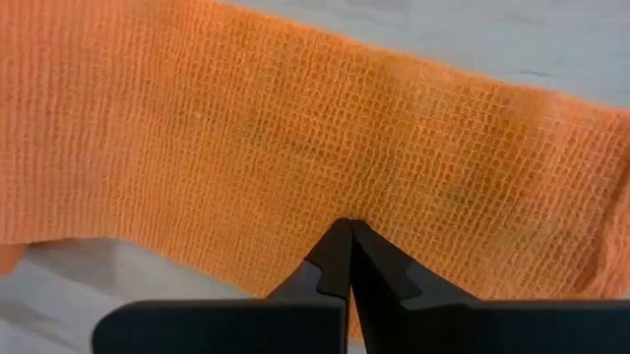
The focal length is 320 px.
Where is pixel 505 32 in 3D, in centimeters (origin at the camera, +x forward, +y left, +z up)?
(8.5, -5.0, 3.9)

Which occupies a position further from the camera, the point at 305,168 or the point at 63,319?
the point at 63,319

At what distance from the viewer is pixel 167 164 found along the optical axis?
12.1cm

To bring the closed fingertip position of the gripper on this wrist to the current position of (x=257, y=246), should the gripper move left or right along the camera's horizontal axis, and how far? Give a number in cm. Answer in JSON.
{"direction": "left", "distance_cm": 3.4}

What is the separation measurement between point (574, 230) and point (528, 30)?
2.24 inches

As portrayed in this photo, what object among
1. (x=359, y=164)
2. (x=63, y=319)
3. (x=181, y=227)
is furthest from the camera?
(x=63, y=319)

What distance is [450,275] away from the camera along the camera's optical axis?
103 millimetres

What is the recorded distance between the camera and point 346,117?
0.327 feet

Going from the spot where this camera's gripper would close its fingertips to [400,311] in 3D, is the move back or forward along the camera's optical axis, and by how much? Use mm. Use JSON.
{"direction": "back", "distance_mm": 51}

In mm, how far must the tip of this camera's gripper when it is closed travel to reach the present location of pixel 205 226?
56

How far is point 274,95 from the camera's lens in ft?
0.341

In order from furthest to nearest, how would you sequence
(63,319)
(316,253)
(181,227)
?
1. (63,319)
2. (181,227)
3. (316,253)

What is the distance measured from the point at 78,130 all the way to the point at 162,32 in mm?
50

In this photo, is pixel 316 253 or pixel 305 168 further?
pixel 305 168

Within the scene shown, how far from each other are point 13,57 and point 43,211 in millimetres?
60

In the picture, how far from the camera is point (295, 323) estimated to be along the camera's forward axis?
0.036 metres

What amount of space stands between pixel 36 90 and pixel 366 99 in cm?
11.6

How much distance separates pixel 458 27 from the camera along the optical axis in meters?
0.088

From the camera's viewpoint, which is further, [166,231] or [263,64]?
[166,231]

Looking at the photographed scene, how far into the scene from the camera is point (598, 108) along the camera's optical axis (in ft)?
0.272

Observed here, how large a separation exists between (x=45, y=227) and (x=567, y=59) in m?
0.193

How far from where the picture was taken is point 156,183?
124mm

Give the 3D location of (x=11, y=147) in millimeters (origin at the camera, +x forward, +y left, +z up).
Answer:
(116, 114, 12)

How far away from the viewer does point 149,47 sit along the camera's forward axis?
111 millimetres

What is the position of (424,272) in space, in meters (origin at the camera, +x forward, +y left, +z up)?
(0.069, -0.023, -0.021)

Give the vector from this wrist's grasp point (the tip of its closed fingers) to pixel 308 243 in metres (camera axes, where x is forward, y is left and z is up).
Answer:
(0.004, 0.015, -0.004)

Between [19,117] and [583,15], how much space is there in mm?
179
